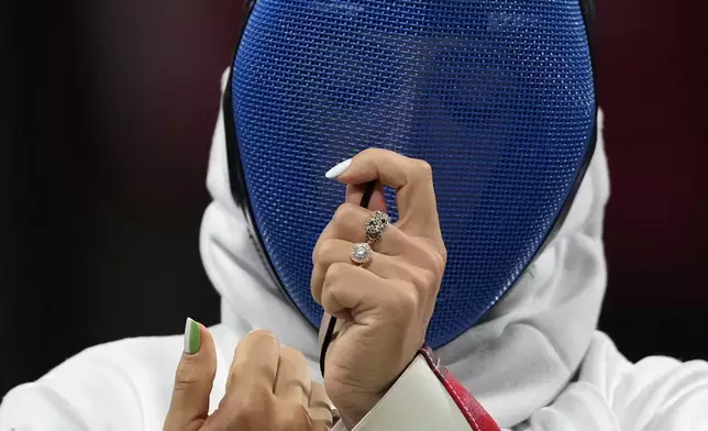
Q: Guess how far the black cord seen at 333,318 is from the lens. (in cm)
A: 68.4 centimeters
